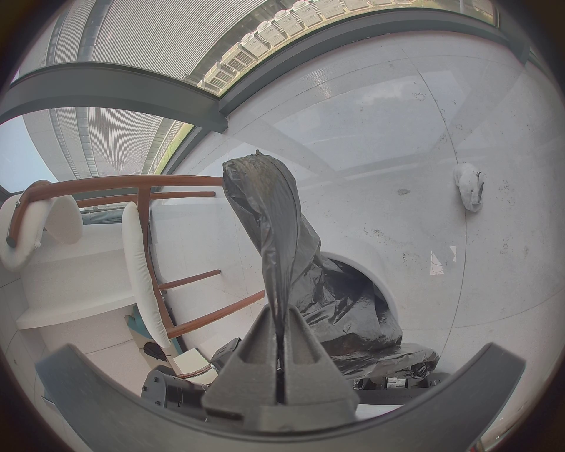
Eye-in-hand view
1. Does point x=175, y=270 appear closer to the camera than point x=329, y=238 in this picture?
nope
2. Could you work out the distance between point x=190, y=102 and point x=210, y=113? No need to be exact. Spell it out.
eleven centimetres
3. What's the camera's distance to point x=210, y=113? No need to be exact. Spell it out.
fifty-seven centimetres
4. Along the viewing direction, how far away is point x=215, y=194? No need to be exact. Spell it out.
seventy-five centimetres
